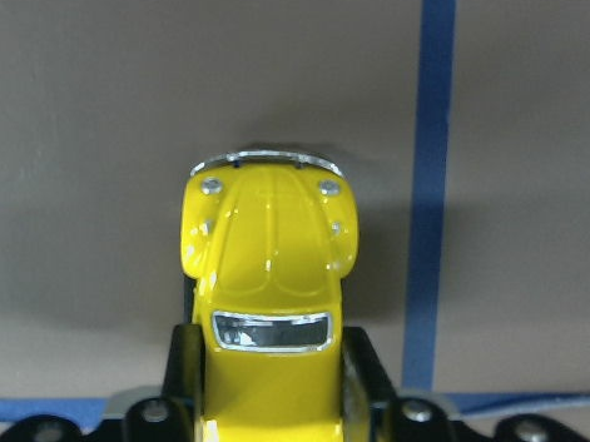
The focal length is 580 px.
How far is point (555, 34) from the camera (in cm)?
17.1
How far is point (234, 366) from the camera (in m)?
0.138
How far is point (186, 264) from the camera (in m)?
0.151
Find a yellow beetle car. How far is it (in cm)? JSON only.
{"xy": [271, 221], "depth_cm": 14.8}
